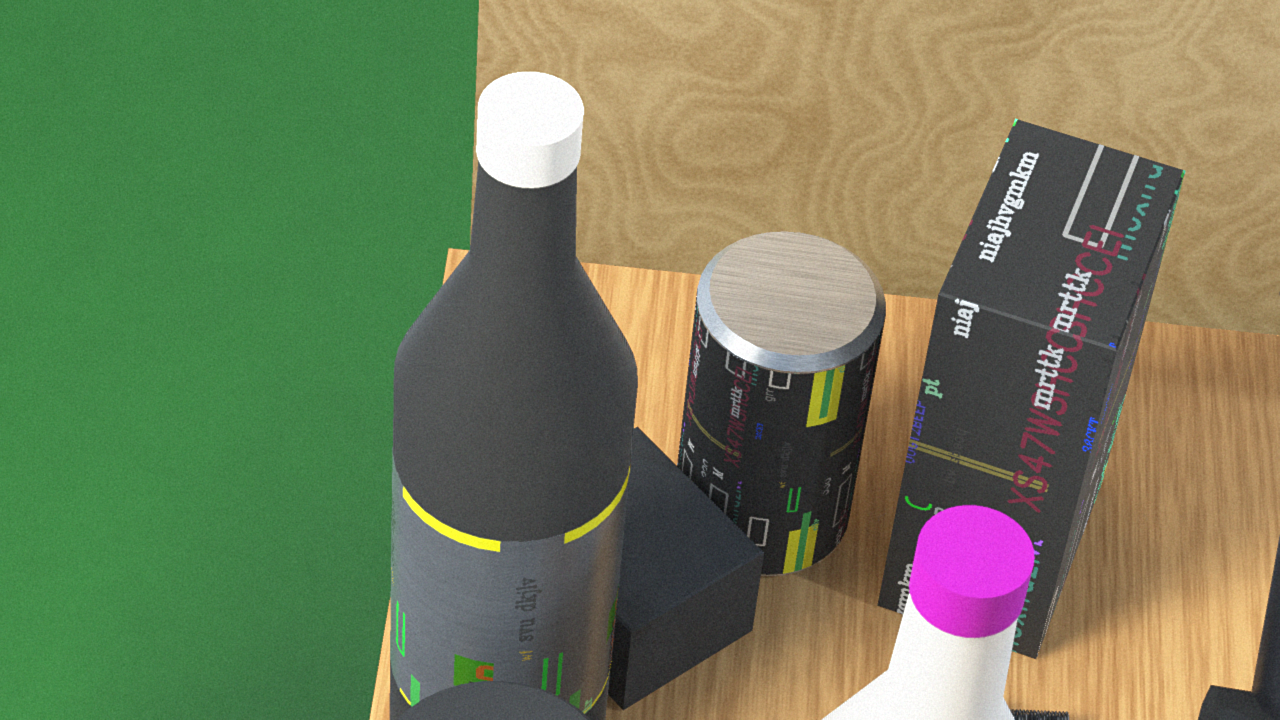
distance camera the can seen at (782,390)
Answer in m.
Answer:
1.13 meters.
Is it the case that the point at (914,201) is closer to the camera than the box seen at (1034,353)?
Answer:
No.
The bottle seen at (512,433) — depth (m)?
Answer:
0.99 meters.
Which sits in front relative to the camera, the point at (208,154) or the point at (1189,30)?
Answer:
The point at (1189,30).
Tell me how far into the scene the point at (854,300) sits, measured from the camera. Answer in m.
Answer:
1.14 meters.
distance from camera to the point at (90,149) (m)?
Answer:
2.30 meters.
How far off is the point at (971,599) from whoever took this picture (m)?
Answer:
0.83 meters.
